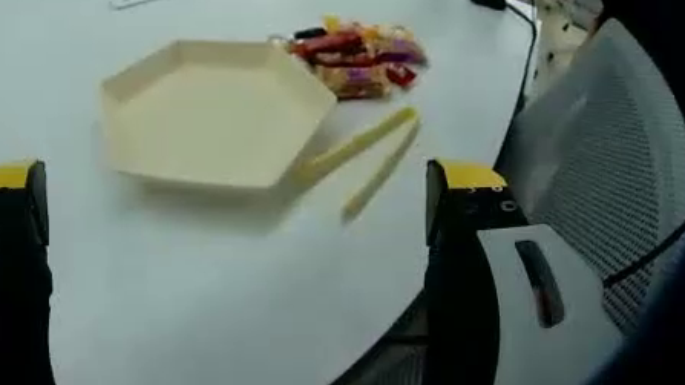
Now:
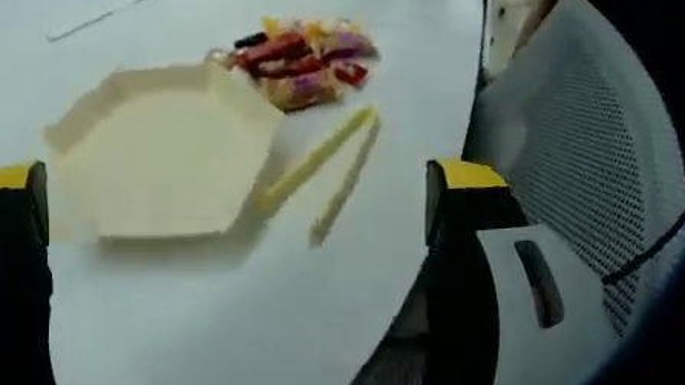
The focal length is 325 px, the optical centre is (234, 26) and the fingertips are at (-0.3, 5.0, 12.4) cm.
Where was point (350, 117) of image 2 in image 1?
[394, 113]
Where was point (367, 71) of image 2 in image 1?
[415, 75]
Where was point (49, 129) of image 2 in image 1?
[107, 81]
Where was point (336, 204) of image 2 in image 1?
[371, 189]
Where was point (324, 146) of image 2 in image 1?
[367, 134]
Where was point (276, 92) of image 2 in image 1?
[330, 79]
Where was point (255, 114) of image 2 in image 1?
[308, 94]
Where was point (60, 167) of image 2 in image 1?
[114, 116]
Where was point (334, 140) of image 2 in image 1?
[377, 131]
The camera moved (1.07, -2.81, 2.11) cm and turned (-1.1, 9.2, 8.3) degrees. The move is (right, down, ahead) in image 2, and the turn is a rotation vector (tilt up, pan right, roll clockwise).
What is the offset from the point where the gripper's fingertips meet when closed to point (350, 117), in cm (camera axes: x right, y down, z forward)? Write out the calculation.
In image 1: (394, 113)
Lens distortion: significant, but it mostly cancels in the depth
With the camera's turn undone = (394, 113) rotated by (1.1, -9.2, -8.3) degrees = (343, 82)
Parallax in y = 82 - 117 = -35 px
Pixels from centre = 82 - 26 = 56 px
Depth = (focal length * move down - pixels from centre * move ahead) / parallax = (325 * (-2.81) - 56 * 2.11) / (-35) = (-913.25 - 118.16) / (-35) = -1031.41 / (-35) = 29.5 cm
Right of the camera ≈ 11.3 cm
Down from the camera ≈ 8.9 cm
From the fingertips = (right, down, depth) - fingertips = (11.3, 8.9, 29.5) - (-0.3, 5.0, 12.4) = (11.6, 3.9, 17.1) cm
Between the fingers? no
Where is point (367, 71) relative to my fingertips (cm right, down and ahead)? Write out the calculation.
In image 1: (415, 75)
Lens distortion: significant, but it mostly cancels in the depth
With the camera's turn undone = (415, 75) rotated by (1.1, -9.2, -8.3) degrees = (356, 44)
Parallax in y = 44 - 71 = -27 px
Pixels from centre = 44 - 26 = 18 px
Depth = (focal length * move down - pixels from centre * move ahead) / parallax = (325 * (-2.81) - 18 * 2.11) / (-27) = (-913.25 - 37.98) / (-27) = -951.23 / (-27) = 35.2 cm
Right of the camera ≈ 15.4 cm
Down from the camera ≈ 5.2 cm
From the fingertips = (right, down, depth) - fingertips = (15.4, 5.2, 35.2) - (-0.3, 5.0, 12.4) = (15.7, 0.2, 22.8) cm
Between the fingers? no
